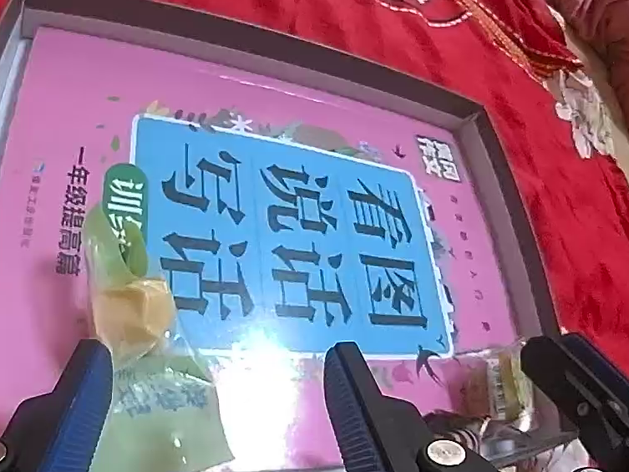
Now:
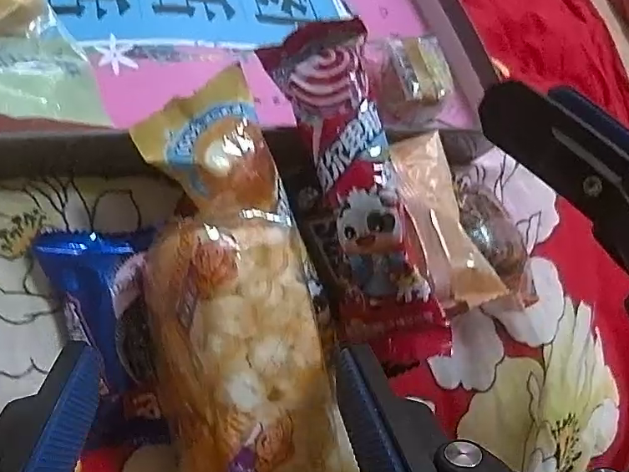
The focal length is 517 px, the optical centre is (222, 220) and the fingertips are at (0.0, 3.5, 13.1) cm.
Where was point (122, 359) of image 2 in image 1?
out of view
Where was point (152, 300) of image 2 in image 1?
out of view
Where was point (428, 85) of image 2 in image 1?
[513, 404]
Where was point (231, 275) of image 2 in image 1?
out of view
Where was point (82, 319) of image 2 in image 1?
out of view
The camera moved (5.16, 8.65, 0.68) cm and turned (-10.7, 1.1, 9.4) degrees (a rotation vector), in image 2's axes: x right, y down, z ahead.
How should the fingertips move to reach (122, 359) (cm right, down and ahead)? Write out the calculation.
Match in image 1: out of view, so can't triangulate
Estimated depth ≈ 14.4 cm
Right of the camera ≈ -2.9 cm
Down from the camera ≈ 4.0 cm
Offset = (right, down, depth) − fingertips = (-2.9, 4.0, 14.4) − (0.0, 3.5, 13.1) = (-2.9, 0.5, 1.3) cm
Between the fingers? maybe
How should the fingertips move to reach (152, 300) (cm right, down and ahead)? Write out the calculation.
Match in image 1: out of view, so can't triangulate
Estimated depth ≈ 13.8 cm
Right of the camera = (x − centre x) × depth ÷ focal length = (152 − 222) × 13.8 ÷ 517 = -1.9 cm
Down from the camera = (y − centre y) × depth ÷ focal length = (300 − 220) × 13.8 ÷ 517 = 2.1 cm
Offset = (right, down, depth) − fingertips = (-1.9, 2.1, 13.8) − (0.0, 3.5, 13.1) = (-1.9, -1.4, 0.7) cm
Between the fingers? maybe
